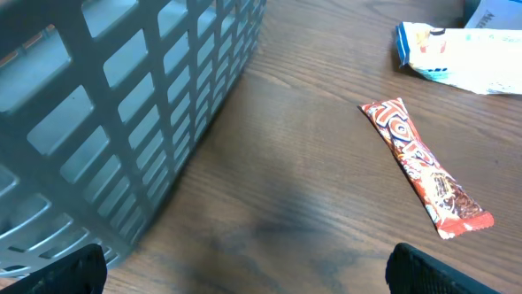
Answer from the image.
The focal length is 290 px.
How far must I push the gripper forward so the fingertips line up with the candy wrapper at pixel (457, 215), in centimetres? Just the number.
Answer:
15.4
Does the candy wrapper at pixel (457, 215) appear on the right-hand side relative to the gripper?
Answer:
yes
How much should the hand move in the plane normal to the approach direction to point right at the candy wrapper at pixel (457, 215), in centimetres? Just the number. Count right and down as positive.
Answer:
(21.1, 9.8)
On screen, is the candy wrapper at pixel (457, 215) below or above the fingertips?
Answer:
above
